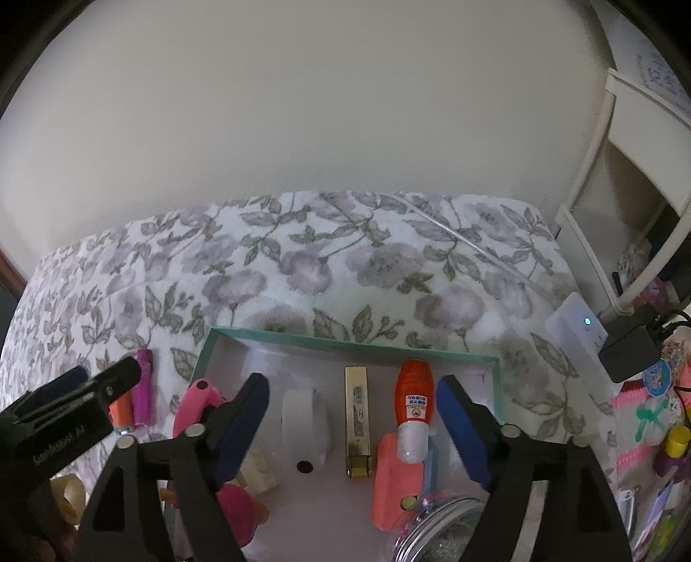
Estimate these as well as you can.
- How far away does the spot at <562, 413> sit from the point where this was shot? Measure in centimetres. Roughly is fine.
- about 17cm
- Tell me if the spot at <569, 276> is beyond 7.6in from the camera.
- yes
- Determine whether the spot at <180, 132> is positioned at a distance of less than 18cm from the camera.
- no
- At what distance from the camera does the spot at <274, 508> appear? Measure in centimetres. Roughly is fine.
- about 15cm
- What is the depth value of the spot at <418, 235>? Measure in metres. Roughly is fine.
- about 0.29m
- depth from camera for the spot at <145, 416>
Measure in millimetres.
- about 178mm
